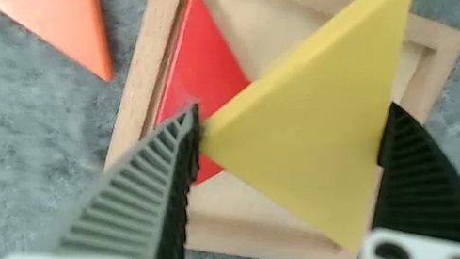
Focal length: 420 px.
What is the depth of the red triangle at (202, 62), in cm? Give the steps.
Physical size ≈ 2.7 cm
Opposite edges: (172, 55), (243, 73)
Size in the image = √((243 - 172)² + (73 - 55)²) = 73 px
Distance = focal length · physical size / size in the image = 420 · 2.7 / 73 = 15.5 cm
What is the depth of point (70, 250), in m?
0.078
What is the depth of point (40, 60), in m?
0.156
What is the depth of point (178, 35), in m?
0.155
